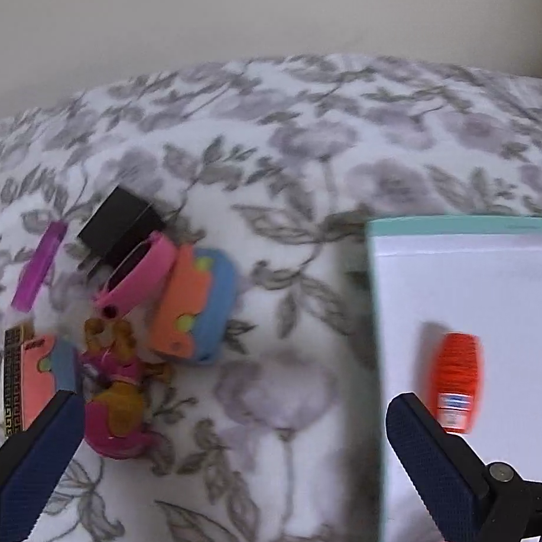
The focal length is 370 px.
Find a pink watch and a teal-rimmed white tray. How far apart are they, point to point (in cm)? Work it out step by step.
Pink watch: pixel (141, 273), depth ≈ 20.0 cm
Teal-rimmed white tray: pixel (492, 224), depth ≈ 18.1 cm
Offset across the image ≈ 21.3 cm
Depth offset = 20.0 − 18.1 = 1.9 cm
Total distance = √(offset across the image² + depth offset²) = √(21.3² + 1.9²) = 21.4 cm
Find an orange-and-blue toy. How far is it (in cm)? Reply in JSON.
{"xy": [194, 314], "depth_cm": 20.1}
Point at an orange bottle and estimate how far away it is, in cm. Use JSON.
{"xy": [456, 373], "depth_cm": 15.3}
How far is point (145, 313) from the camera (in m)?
0.220
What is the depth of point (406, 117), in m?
0.268
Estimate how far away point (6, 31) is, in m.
0.334
